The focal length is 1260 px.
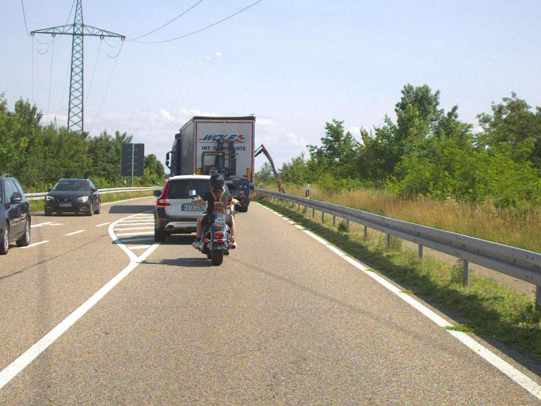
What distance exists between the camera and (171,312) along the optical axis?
13744 mm

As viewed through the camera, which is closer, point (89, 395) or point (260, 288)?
point (89, 395)

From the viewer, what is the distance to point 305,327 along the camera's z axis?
493 inches

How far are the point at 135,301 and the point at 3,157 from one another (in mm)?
55441

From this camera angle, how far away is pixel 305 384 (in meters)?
9.11

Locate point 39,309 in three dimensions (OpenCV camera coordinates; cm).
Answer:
(-256, 117, 1396)

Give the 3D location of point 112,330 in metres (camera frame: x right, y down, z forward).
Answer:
(-1.54, 1.23, 12.26)

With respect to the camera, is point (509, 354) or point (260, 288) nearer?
point (509, 354)

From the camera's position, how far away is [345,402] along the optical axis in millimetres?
8407

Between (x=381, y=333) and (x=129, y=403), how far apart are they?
4.21 meters

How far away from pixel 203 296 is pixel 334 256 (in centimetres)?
853

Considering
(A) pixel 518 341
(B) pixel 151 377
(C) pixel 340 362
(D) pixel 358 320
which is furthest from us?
(D) pixel 358 320

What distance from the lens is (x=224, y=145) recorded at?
5238 centimetres

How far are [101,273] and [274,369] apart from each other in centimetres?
940

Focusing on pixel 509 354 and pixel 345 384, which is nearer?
pixel 345 384

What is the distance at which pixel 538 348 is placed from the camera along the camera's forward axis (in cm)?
1087

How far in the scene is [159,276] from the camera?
60.9 ft

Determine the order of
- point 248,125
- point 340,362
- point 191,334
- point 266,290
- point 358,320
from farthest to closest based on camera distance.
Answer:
1. point 248,125
2. point 266,290
3. point 358,320
4. point 191,334
5. point 340,362

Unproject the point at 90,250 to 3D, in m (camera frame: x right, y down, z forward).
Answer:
(-3.54, 0.92, 24.80)

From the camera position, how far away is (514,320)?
503 inches

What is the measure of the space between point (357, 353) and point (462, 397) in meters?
2.33

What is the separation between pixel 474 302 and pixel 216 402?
6.44 m

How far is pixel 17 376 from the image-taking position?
934cm
